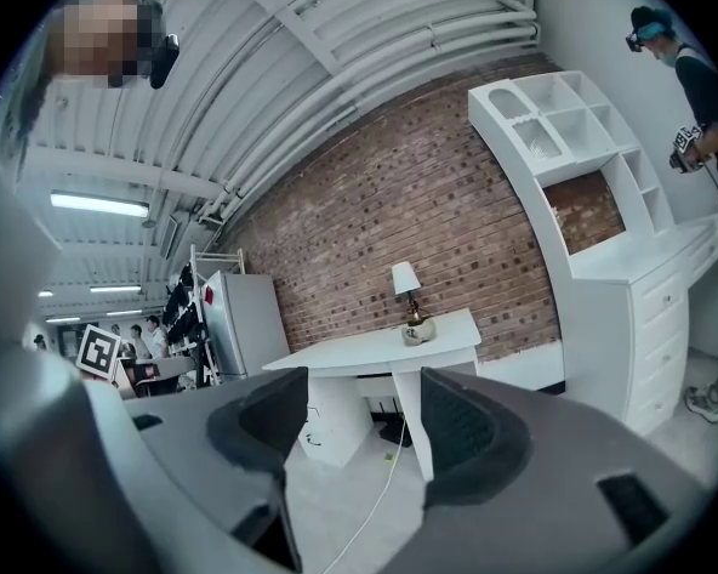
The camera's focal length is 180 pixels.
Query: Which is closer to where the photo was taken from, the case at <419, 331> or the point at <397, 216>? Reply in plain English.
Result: Between the point at <397, 216> and the case at <419, 331>, the nearer to the camera turns out to be the case at <419, 331>.
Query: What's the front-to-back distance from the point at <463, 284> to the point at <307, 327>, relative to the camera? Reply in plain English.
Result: The depth of the point at <307, 327> exceeds that of the point at <463, 284> by 589 millimetres.
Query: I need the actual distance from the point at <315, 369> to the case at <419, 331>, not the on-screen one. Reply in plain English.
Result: Measured point to point, the point at <315, 369> and the case at <419, 331> are 507 millimetres apart.
